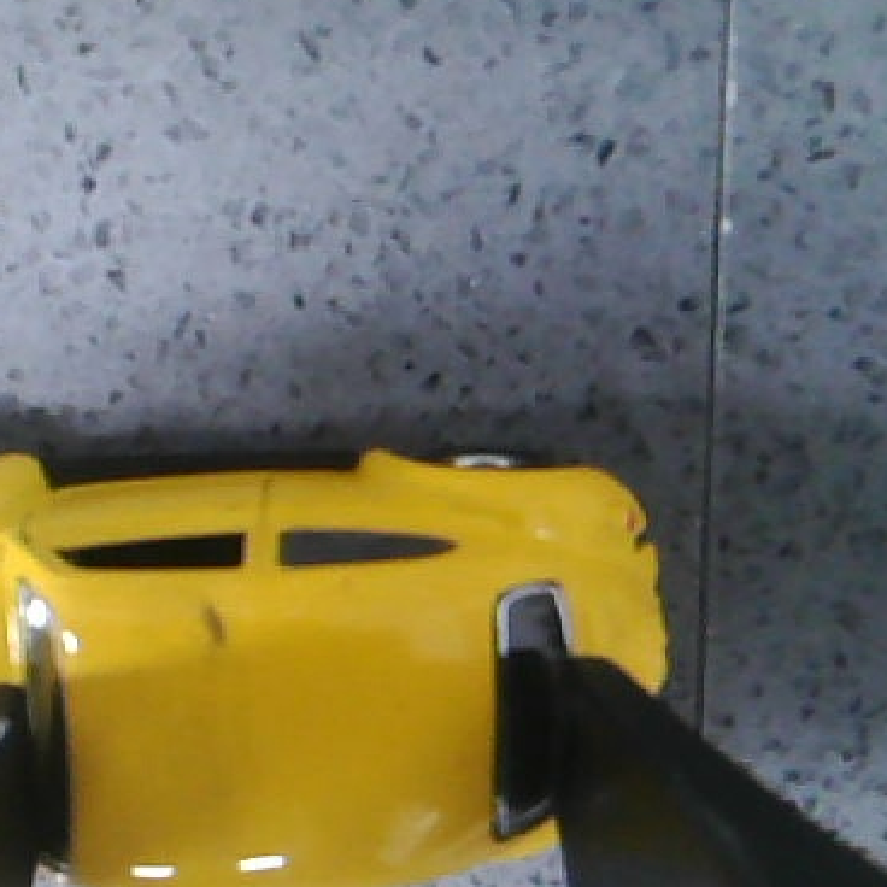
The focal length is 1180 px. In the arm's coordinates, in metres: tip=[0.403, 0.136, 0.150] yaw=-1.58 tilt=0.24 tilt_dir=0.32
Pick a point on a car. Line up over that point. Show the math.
Car: pixel (285, 671)
Spot straight below the gripper: (317, 763)
Offset right in the image ≈ -0.002 m
Offset up in the image ≈ 0.010 m
Image right, in the arm's axes = (cos(yaw), sin(yaw)) = (cos(-1.58), sin(-1.58)) = (-0.009, -1.000)
Image up, in the arm's axes = (-sin(yaw), cos(yaw)) = (1.000, -0.009)
Move = offset right * image right + offset up * image up = -0.002 * (-0.009, -1.000) + 0.010 * (1.000, -0.009) = (0.010, 0.002) m
Target = tip + move = (0.403, 0.136) + (0.010, 0.002) = (0.413, 0.138) m
Length of the move = sqrt(0.010^2 + 0.002^2) = 0.010 m
Lined up already (within 0.02 m)? 0.010 < 0.02, so yes
